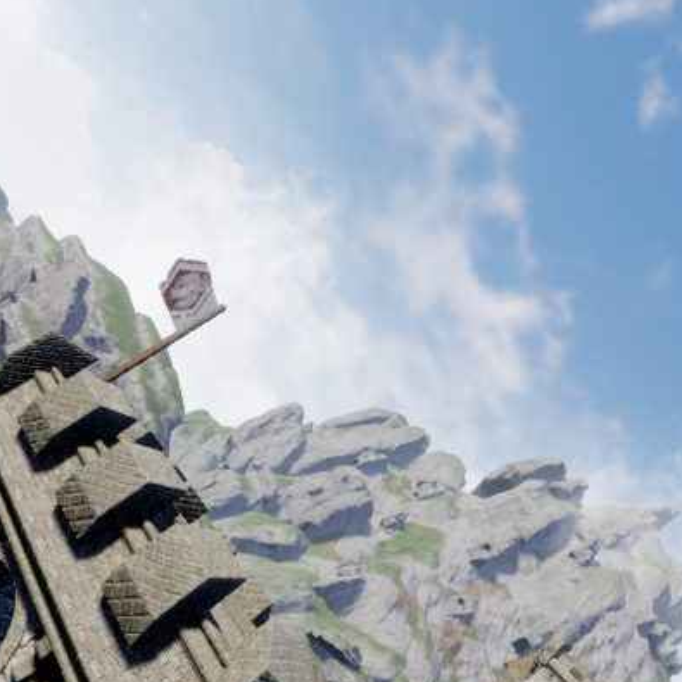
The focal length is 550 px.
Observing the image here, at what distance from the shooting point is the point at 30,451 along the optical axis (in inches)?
489

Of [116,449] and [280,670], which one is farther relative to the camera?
[116,449]

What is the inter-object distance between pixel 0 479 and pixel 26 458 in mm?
680

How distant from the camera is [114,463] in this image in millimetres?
11404

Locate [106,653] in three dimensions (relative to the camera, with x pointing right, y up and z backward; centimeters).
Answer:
(-429, -570, -945)

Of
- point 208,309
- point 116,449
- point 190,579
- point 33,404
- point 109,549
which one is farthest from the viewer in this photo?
point 208,309

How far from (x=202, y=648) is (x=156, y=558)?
1818 millimetres

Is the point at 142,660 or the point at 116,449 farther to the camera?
the point at 116,449

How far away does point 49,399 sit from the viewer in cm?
1270

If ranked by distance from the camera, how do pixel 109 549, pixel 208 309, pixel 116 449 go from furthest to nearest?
pixel 208 309, pixel 116 449, pixel 109 549

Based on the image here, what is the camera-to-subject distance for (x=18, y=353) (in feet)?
45.3

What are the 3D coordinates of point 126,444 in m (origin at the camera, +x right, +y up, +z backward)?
(-4.74, -2.32, -11.73)

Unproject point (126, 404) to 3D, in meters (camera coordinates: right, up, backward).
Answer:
(-5.50, -1.68, -13.69)

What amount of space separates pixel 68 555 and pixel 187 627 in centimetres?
310

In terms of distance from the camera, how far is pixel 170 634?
9576mm

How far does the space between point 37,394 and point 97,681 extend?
722 cm

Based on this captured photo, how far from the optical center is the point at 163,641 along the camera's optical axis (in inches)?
374

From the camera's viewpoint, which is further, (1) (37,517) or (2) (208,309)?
(2) (208,309)

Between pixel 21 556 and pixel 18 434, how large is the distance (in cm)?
316

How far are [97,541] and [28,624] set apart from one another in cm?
202

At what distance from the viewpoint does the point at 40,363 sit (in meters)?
14.0

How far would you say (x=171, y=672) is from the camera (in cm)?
917

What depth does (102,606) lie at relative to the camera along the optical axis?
32.8ft
